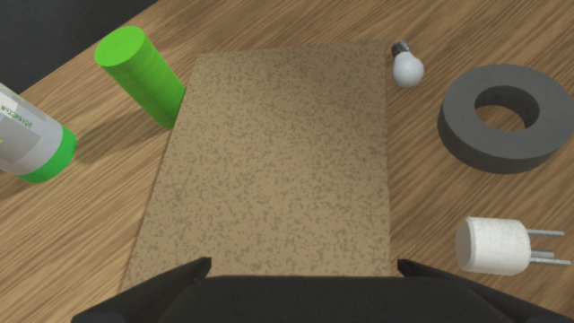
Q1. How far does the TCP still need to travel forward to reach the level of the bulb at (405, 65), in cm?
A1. Estimated 5.2 centimetres.

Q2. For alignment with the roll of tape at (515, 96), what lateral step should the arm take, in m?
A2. Best guess: 0.127 metres right.

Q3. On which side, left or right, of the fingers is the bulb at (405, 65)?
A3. Easy: right.

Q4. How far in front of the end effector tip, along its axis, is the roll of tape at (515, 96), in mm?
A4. 32 millimetres or so.

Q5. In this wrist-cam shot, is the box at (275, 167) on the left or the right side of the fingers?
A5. Looks like left.

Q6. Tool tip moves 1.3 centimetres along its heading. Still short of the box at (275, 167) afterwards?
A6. yes

